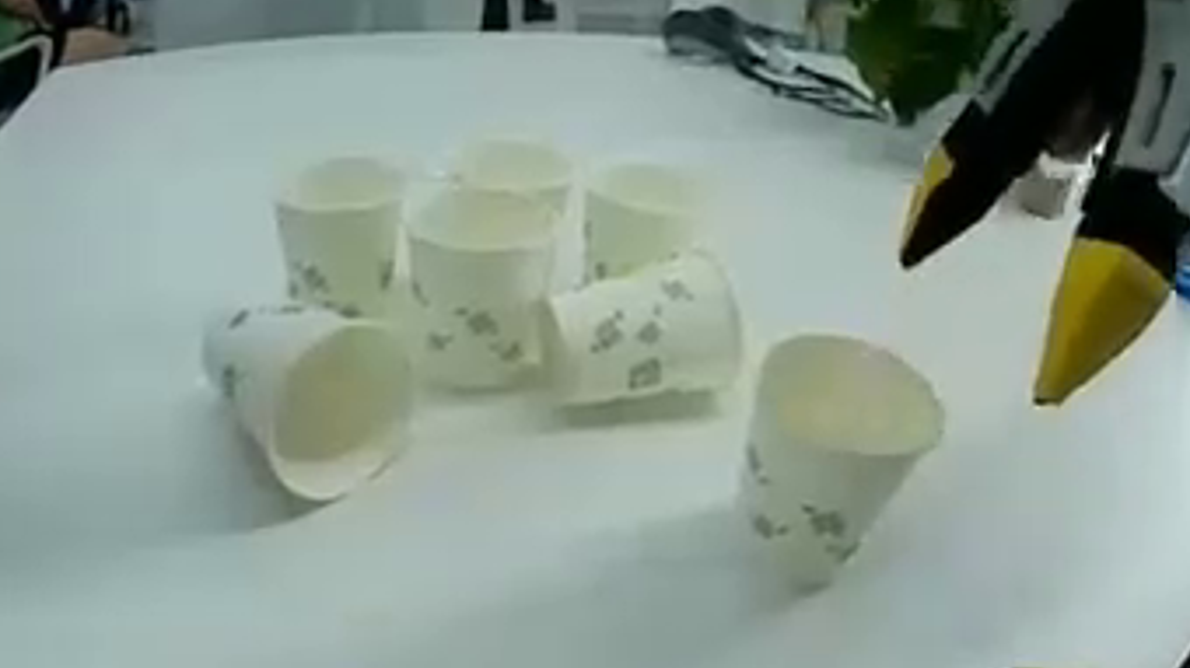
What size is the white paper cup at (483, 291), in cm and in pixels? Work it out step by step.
Physical size ≈ 9.4 cm
Edge pixels: (483, 190), (483, 386)
Size in the image = 386 − 190 = 196 px
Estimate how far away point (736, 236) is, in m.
0.565
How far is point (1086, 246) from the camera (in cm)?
18.5
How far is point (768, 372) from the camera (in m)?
0.272
